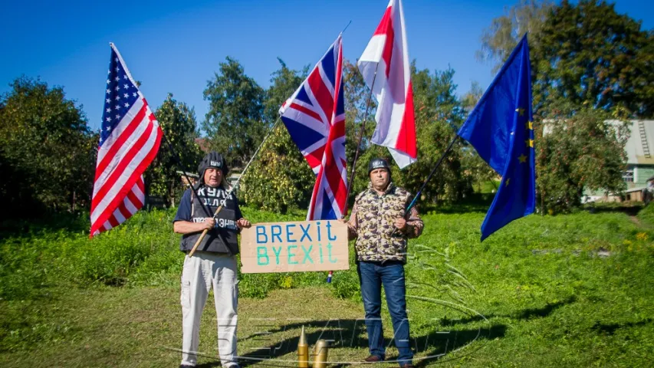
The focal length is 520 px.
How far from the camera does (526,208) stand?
19.1 ft

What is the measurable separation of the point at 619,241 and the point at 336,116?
30.6 ft

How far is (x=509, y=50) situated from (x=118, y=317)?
33.9 m

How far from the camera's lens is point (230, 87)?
44906 mm

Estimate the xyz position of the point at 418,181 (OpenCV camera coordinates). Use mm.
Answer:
(5452, -160, 31250)

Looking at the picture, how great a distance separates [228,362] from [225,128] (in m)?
41.5

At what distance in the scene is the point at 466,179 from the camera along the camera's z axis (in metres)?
35.4

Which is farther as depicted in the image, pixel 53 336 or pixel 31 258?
pixel 31 258

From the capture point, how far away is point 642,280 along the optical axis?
8.39 m

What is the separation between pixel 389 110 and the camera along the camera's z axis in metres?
6.26

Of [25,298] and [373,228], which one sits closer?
[373,228]

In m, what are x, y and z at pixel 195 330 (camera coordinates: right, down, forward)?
(-1.26, 1.41, 5.04)

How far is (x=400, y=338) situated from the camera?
16.5 feet

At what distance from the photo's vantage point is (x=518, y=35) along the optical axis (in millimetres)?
36281

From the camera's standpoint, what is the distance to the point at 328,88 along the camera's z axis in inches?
274

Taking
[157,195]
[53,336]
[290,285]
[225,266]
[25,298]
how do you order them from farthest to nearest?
[157,195]
[290,285]
[25,298]
[53,336]
[225,266]

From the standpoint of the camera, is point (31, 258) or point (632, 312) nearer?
point (632, 312)

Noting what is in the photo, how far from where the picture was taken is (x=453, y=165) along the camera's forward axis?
32688 millimetres

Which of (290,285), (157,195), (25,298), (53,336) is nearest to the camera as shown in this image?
(53,336)

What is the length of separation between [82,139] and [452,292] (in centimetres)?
2128

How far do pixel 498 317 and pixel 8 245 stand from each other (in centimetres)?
1085

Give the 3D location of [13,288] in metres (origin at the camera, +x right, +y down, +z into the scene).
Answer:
(-4.94, 1.65, 8.23)

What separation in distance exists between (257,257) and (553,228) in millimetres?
13901
